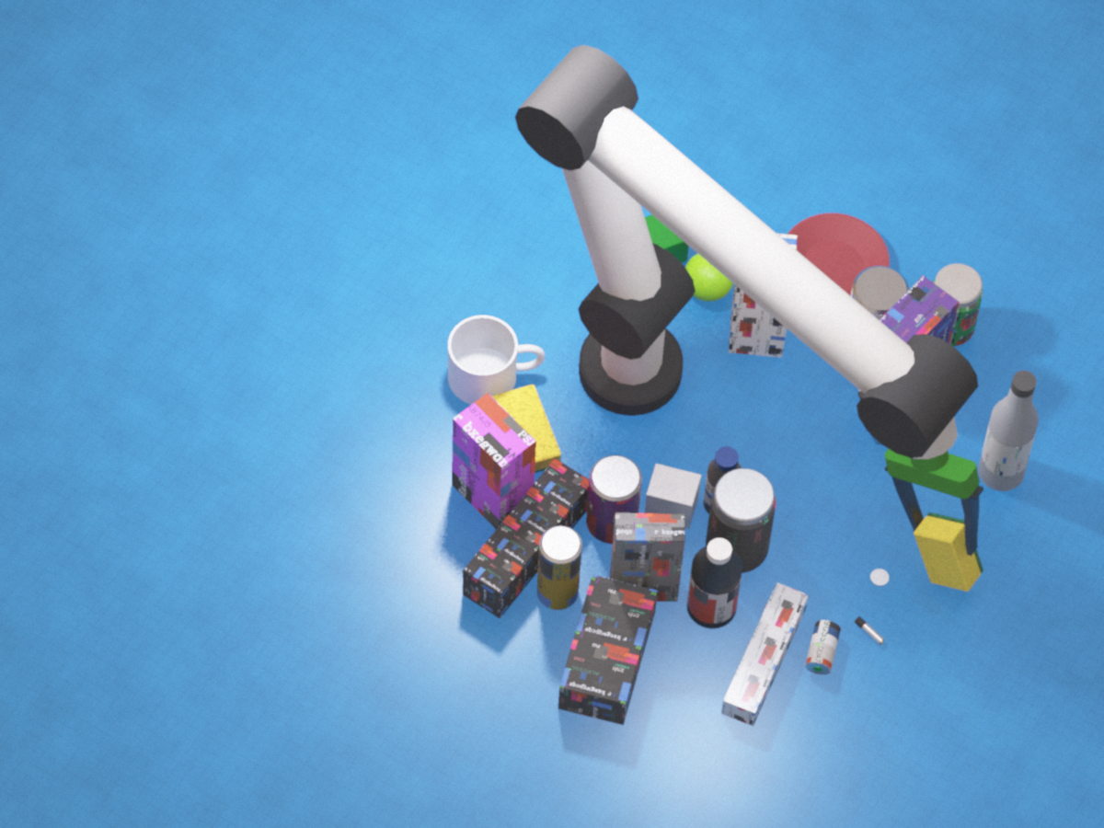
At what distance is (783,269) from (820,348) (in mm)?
108

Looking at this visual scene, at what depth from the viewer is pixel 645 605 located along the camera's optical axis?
5.13m

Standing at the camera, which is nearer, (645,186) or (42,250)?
(645,186)

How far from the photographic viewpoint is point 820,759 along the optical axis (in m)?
5.10

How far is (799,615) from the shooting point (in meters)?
5.16

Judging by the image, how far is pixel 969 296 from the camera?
17.437ft

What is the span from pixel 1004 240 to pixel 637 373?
56.0 centimetres

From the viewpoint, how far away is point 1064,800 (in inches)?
200.18

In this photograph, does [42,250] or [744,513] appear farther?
[42,250]

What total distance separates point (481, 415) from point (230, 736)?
50.7cm

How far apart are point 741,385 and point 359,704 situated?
67.6 cm

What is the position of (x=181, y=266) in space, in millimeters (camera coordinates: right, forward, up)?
(-489, 5434, 195)

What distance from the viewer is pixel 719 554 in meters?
5.07

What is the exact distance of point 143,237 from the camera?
5.45 metres

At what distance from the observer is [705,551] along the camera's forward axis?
16.724 feet

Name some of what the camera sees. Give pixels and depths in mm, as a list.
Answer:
- battery [822,647]: 5144 mm
- box [649,552]: 5090 mm

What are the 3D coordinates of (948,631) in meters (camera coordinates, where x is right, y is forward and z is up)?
(0.501, 5.197, -0.275)
